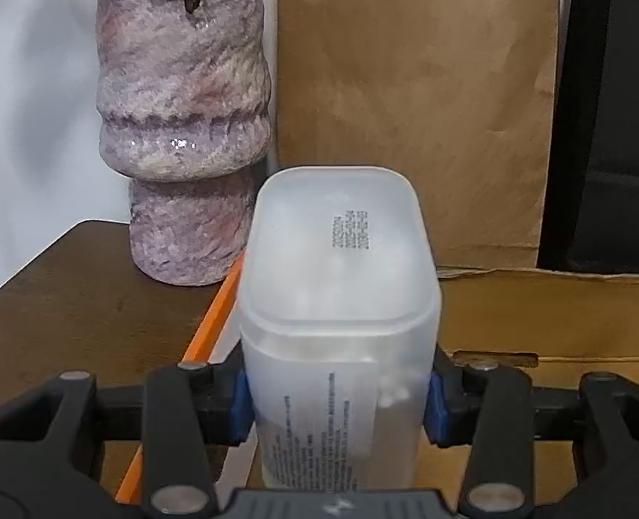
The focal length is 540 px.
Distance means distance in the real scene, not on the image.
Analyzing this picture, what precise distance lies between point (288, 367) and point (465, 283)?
0.777 feet

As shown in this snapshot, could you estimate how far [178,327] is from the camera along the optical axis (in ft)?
1.228

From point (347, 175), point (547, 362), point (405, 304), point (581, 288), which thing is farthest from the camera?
point (547, 362)

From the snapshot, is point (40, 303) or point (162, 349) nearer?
point (162, 349)

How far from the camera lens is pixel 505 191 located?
1.187 ft

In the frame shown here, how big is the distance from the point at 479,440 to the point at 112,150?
34.4 centimetres

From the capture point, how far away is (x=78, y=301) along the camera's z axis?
0.393m

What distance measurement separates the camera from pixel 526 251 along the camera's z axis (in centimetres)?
37.5

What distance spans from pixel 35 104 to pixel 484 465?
1.875 feet

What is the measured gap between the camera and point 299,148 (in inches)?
15.95

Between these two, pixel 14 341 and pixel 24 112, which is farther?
pixel 24 112

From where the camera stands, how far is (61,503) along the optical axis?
5.8 centimetres

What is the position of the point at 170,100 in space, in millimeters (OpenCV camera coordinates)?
(-97, -101, 328)

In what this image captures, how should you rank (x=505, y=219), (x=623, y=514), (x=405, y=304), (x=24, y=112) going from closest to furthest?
(x=623, y=514) → (x=405, y=304) → (x=505, y=219) → (x=24, y=112)

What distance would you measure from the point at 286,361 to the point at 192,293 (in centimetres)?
32.1

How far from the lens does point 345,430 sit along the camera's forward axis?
0.111m

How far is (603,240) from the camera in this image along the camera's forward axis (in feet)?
1.056

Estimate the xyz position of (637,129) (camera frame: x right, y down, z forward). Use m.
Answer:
(0.196, -0.077, 0.286)

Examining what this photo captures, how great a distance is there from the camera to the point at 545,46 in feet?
1.068

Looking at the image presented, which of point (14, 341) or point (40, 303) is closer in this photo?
point (14, 341)

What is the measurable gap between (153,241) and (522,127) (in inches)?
11.15

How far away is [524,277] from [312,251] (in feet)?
0.777

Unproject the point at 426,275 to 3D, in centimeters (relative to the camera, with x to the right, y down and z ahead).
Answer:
(2.2, 0.3, 10.8)
